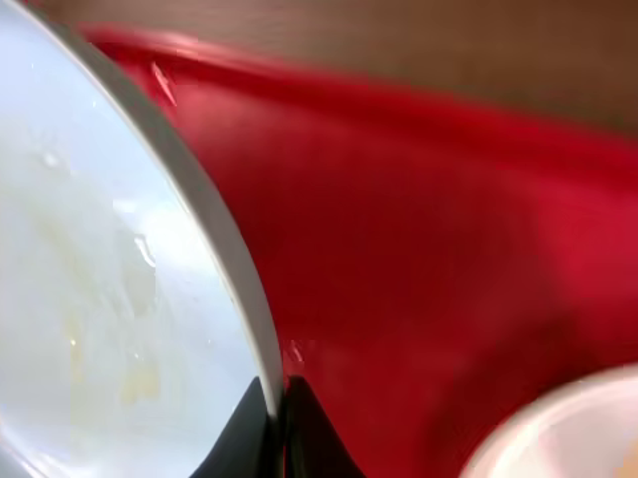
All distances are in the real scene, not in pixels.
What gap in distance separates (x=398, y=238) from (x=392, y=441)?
9.3 centimetres

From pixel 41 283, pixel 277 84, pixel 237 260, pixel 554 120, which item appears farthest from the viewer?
pixel 277 84

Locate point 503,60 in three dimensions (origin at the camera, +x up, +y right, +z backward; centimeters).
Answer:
(6.1, 6.3, -15.3)

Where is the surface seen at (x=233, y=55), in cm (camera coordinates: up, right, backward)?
(7.6, -3.6, -17.5)

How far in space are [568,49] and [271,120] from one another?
4.18 inches

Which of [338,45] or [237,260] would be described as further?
[338,45]

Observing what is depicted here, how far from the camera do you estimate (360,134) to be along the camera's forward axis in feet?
0.56

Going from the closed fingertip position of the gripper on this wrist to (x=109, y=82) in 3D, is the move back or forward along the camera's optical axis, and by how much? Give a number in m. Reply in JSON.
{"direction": "back", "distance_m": 0.019}

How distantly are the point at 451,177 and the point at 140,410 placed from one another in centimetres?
13.2

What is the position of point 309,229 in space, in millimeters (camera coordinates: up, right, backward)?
(4, -5, -184)

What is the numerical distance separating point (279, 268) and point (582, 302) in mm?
116

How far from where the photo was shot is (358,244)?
180 mm

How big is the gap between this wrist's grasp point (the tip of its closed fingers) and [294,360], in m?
0.11

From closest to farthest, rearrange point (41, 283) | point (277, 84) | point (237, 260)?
point (237, 260)
point (41, 283)
point (277, 84)

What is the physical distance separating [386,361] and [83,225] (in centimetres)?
13.6

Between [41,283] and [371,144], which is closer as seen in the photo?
[41,283]

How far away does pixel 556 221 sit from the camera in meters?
0.16

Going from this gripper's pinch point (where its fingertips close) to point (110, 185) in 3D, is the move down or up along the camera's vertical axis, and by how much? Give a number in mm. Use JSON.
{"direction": "up", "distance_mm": 46}

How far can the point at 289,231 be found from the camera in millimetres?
186

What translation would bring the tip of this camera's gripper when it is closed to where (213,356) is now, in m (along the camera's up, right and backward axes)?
(0.007, -0.016, -0.004)

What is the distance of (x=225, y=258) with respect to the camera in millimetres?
78

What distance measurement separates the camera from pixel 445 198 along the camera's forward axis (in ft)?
0.55

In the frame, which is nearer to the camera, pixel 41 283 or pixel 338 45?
pixel 41 283

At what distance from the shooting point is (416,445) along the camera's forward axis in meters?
0.19

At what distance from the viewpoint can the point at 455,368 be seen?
0.18m

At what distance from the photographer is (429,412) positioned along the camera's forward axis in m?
0.19

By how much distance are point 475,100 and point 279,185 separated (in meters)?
0.08
